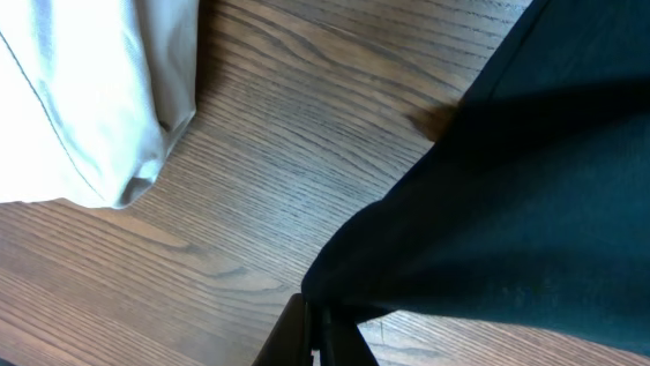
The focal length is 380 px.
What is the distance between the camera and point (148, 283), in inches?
I'd say 11.2 inches.
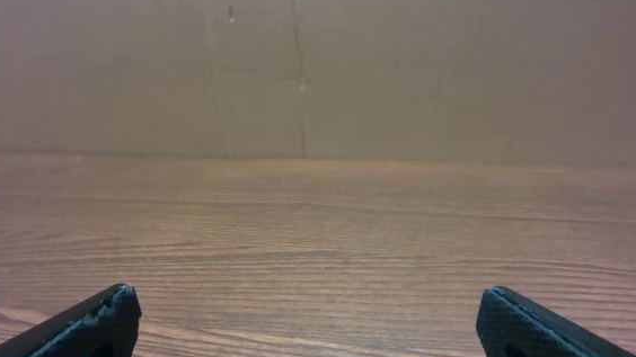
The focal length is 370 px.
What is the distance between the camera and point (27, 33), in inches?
I'd say 23.9 inches.
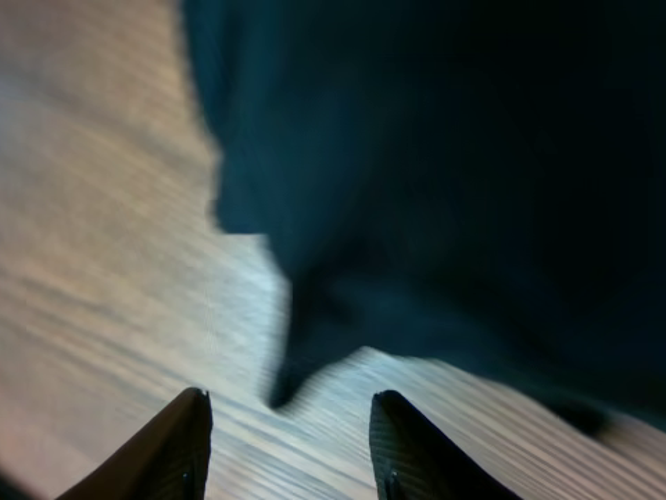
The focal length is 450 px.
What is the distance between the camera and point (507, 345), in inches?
I'd say 6.0 inches.
